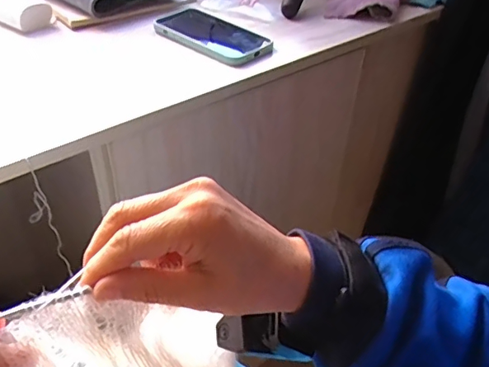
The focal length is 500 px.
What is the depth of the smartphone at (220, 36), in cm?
65.7
